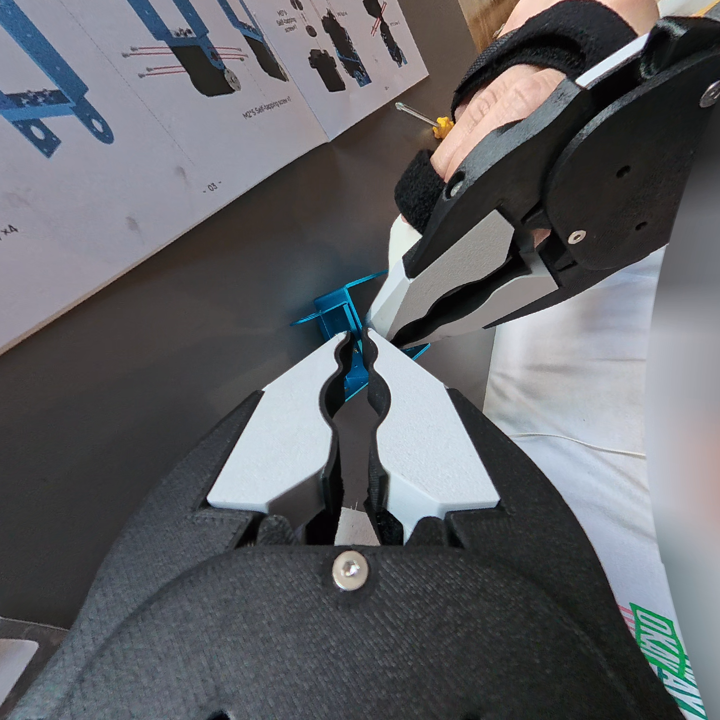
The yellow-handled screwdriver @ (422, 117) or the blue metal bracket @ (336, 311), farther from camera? the yellow-handled screwdriver
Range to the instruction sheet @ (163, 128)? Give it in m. 0.117 m
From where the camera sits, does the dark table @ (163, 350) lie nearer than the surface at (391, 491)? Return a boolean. false
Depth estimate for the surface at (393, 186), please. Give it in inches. 9.3 in
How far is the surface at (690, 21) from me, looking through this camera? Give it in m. 0.071 m
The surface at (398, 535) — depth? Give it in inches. 6.7 in
